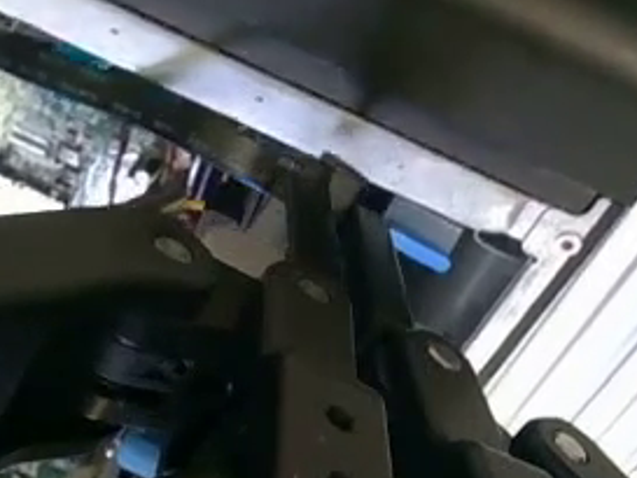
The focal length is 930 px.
For the log: distance between the point at (544, 458) and the point at (89, 45), in mm? Number only.
Answer:
108
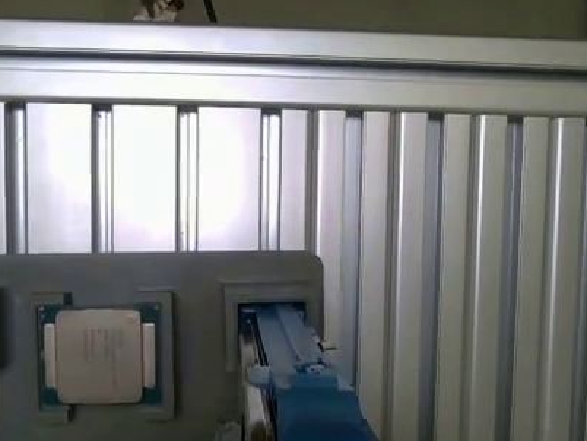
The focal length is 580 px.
For the log: distance between the point at (573, 181) and the point at (374, 335), in mm? Number only.
Answer:
126
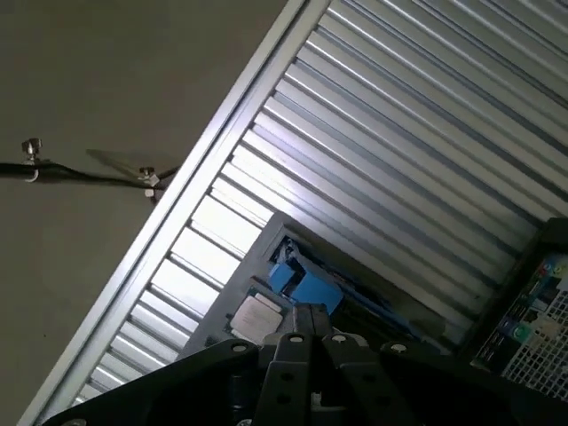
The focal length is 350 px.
For the log: distance between the point at (264, 395) and the point at (293, 388), in mm? Number only.
Answer:
7
